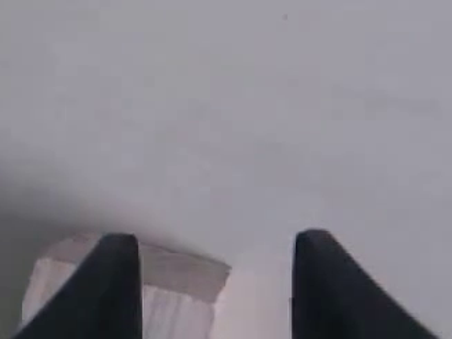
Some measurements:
how far left right up down to get on the small white scrap at (184, 285)
Answer in a sentence.
The move is 7 millimetres left and 37 millimetres down.
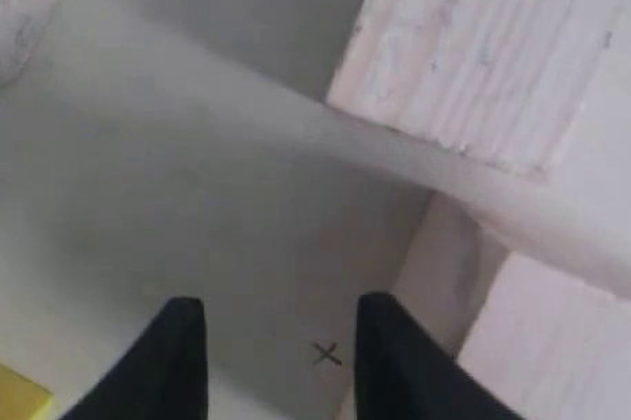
how far left right up down to get on the small wood cube at (493, 2)
Answer in a sentence.
The move is 43 millimetres right and 55 millimetres up.
